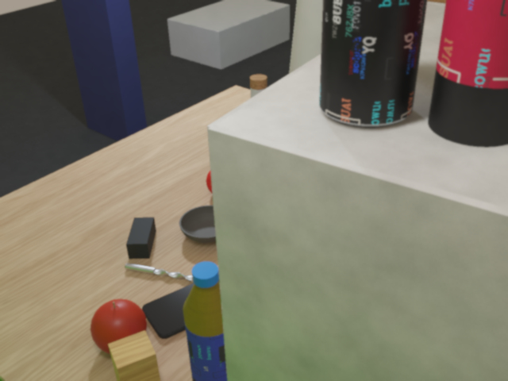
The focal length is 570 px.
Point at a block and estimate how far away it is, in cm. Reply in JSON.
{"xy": [134, 359], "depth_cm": 69.1}
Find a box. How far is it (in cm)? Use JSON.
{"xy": [141, 238], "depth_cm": 94.9}
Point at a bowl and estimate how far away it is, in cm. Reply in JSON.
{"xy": [199, 224], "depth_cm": 102.3}
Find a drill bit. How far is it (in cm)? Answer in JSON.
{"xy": [155, 271], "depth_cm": 91.4}
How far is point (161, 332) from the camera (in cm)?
80.5
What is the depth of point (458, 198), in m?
0.31
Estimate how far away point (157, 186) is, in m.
1.14
